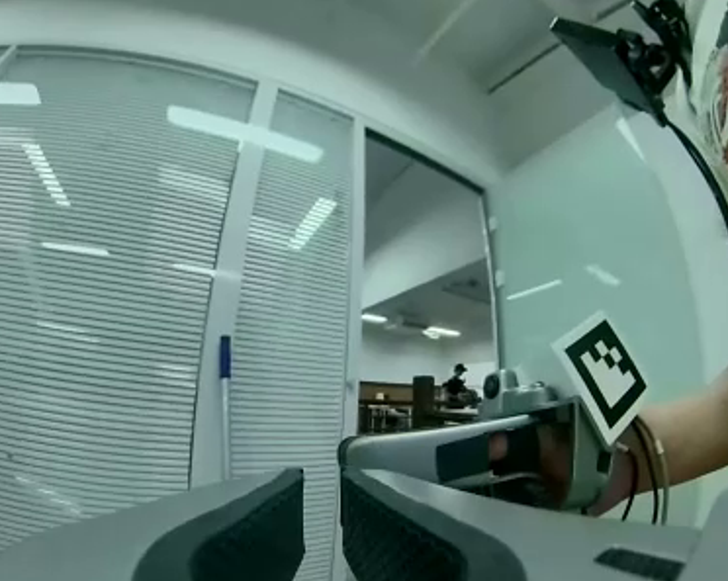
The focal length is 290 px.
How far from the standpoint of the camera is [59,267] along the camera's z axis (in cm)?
63.0

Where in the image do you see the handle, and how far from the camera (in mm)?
(226,388), 806 mm

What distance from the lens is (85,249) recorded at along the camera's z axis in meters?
0.69

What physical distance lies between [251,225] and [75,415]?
0.86m

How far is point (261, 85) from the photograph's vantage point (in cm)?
120.7

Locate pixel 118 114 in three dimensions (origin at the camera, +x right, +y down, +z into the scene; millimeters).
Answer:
(-916, -732, 840)

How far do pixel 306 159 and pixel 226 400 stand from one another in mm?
1026

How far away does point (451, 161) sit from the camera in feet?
5.94

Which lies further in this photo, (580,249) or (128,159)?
(580,249)

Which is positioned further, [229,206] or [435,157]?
[435,157]

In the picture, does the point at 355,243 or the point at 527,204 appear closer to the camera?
the point at 355,243

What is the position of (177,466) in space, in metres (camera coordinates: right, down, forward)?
(-0.549, 0.527, 0.675)

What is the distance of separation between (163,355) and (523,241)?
1921 mm

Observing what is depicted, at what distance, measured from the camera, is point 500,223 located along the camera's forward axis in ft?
6.25

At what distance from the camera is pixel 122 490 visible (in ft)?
1.85

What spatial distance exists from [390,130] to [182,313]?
142.3cm

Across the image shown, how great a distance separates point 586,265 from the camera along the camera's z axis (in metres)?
1.41

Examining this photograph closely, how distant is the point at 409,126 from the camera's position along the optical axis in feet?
5.54
